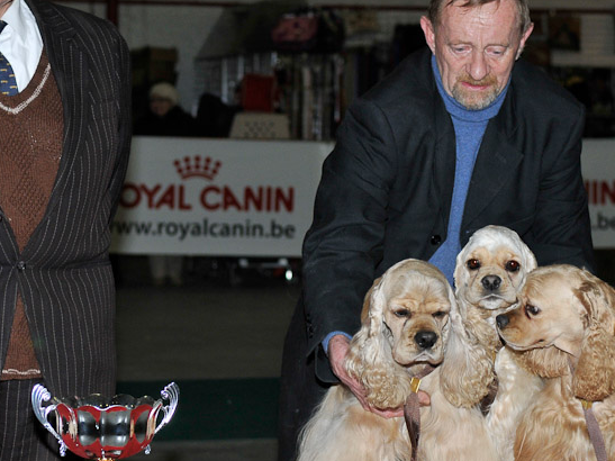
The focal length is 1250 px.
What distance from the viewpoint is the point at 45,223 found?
2183mm

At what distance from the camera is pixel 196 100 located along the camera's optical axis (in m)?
14.7

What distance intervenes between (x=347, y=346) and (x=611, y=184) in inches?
277

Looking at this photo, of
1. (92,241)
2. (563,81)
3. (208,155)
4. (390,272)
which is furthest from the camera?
(563,81)

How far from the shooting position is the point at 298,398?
2392 millimetres

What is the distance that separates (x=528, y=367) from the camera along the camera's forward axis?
202 centimetres

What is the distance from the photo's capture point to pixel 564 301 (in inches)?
75.6

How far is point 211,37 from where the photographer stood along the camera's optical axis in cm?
1425

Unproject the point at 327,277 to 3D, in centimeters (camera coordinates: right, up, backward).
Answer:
(3, -8, -212)

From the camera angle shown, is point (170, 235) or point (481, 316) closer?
point (481, 316)

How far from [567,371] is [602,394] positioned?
71 millimetres

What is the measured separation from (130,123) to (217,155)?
19.1ft

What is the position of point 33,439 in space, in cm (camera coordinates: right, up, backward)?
(-51, -39, -233)

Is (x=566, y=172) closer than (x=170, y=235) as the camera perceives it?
Yes

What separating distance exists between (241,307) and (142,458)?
13.1 feet

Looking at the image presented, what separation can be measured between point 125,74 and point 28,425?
2.30 ft

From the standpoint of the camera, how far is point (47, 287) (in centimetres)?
221

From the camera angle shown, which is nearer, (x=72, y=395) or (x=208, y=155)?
(x=72, y=395)

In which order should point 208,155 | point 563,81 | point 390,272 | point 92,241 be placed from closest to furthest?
point 390,272 → point 92,241 → point 208,155 → point 563,81

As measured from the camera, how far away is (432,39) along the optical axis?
2141 mm

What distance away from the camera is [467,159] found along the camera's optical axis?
2.18 metres

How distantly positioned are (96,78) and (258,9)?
10762mm

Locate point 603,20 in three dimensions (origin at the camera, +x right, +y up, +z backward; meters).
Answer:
(3.63, 2.57, -15.14)
